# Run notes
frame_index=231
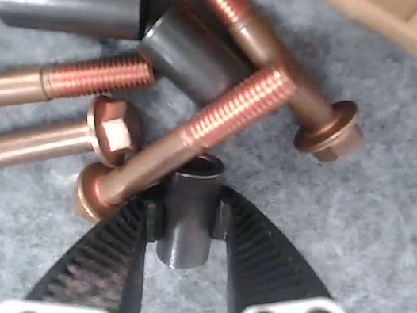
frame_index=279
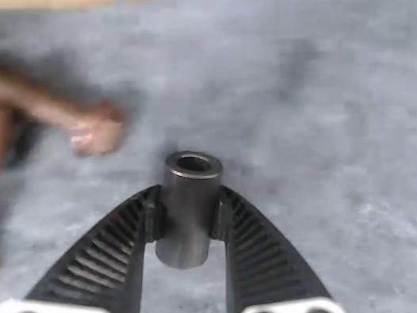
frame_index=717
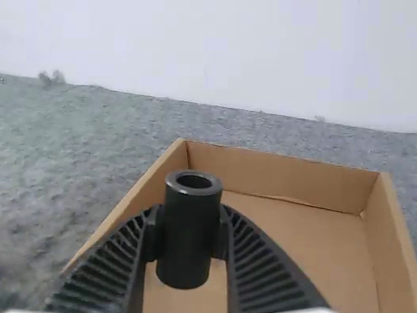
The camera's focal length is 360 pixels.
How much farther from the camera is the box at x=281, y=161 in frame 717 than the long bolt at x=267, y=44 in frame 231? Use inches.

6 inches

